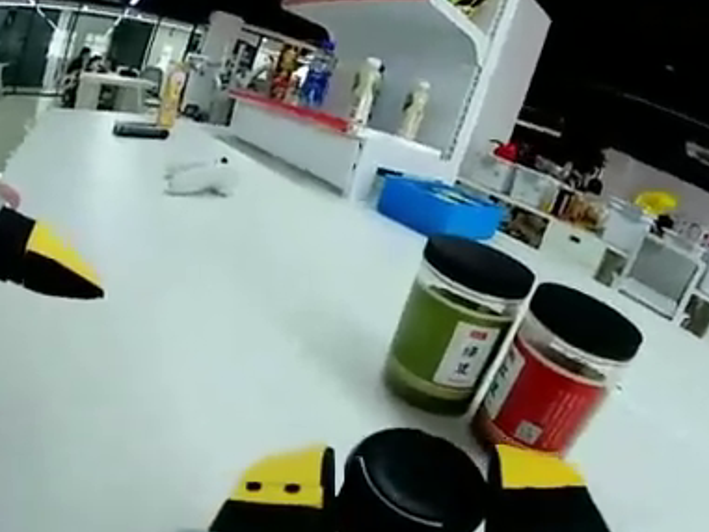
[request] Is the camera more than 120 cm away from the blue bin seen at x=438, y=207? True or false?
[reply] False
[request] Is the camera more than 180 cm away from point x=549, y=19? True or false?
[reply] True
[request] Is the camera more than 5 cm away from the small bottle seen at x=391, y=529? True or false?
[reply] True
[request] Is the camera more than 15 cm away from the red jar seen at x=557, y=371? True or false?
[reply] True
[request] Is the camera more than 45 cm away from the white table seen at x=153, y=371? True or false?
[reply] False
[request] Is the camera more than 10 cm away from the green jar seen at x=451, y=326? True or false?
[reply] True
